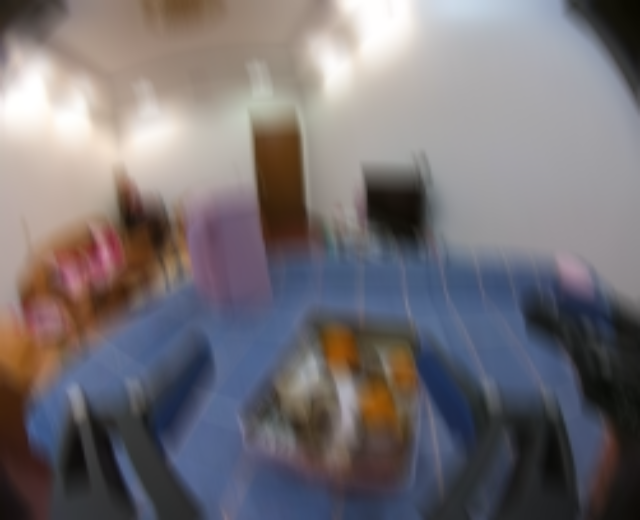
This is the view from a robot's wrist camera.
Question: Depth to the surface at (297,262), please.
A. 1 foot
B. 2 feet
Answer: B

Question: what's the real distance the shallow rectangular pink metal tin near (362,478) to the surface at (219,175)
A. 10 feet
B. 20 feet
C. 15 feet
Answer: C

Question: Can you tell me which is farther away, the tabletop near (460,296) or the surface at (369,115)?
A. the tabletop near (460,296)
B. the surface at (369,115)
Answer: B

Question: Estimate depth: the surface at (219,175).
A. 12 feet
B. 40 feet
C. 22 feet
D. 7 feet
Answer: A

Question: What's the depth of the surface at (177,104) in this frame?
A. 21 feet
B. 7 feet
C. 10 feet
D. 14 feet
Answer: C

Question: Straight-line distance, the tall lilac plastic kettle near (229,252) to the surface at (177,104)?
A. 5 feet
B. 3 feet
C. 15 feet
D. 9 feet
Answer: C

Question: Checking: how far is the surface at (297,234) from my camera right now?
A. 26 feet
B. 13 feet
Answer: B

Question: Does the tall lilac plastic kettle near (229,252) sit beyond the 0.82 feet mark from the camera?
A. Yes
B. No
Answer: A

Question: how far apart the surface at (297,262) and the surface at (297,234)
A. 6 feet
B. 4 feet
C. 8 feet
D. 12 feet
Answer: D

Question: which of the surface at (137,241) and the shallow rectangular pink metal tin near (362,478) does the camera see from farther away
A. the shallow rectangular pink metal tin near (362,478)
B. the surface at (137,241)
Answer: B

